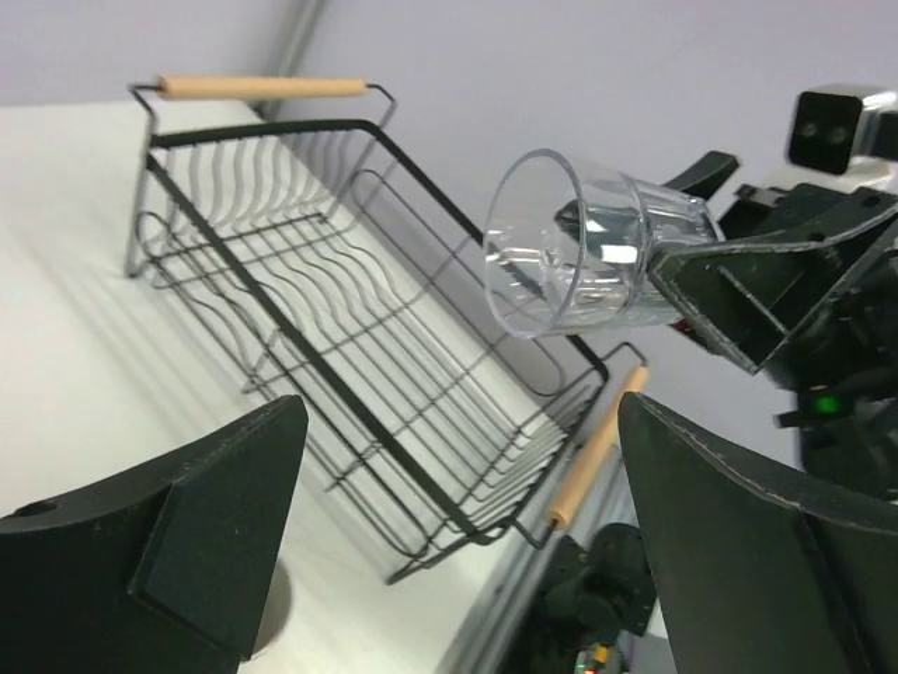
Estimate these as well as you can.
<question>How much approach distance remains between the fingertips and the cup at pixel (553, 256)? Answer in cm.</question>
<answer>11.9 cm</answer>
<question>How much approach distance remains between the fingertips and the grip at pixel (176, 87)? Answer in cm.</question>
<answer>34.3 cm</answer>
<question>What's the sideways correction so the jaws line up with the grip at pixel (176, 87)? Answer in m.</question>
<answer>0.226 m left</answer>
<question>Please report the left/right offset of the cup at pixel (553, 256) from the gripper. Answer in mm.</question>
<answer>45 mm right</answer>
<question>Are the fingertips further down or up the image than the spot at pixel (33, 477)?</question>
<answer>up</answer>
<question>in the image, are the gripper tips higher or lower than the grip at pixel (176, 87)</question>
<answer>lower</answer>
